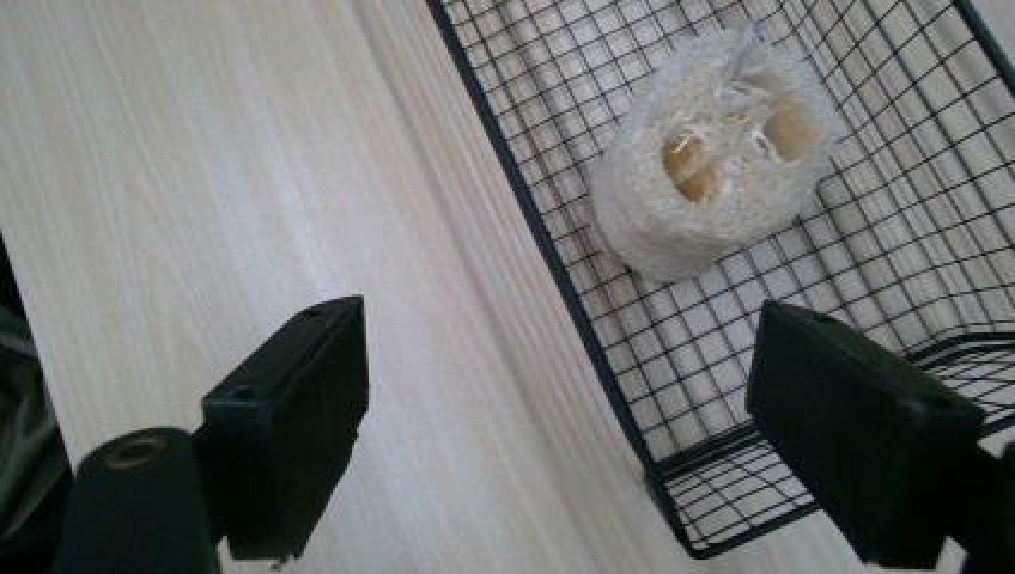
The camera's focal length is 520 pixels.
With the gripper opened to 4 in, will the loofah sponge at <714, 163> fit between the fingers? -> Yes
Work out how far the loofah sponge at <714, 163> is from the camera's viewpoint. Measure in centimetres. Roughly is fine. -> Roughly 16 cm
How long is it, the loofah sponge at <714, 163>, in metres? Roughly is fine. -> Roughly 0.09 m
